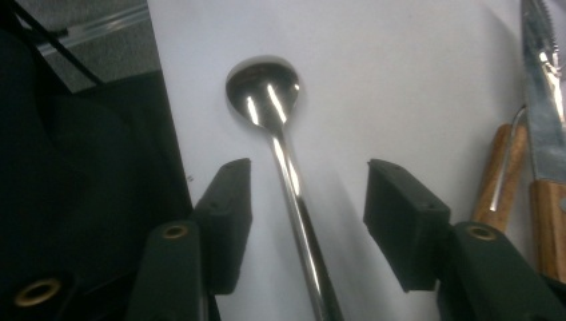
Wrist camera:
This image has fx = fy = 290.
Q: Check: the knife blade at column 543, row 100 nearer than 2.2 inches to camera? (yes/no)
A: no
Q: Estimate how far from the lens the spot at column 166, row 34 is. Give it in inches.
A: From the lens, the spot at column 166, row 34 is about 6.9 inches away.
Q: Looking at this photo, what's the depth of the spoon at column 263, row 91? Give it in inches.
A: The image puts the spoon at column 263, row 91 at a depth of 5.7 inches.
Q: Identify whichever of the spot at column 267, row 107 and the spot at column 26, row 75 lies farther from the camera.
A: Given the spot at column 267, row 107 and the spot at column 26, row 75, the farther one from the lens is the spot at column 26, row 75.
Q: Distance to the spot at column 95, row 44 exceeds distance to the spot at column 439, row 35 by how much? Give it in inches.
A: From the viewpoint, the spot at column 95, row 44 is farther than the spot at column 439, row 35 by approximately 37.5 inches.
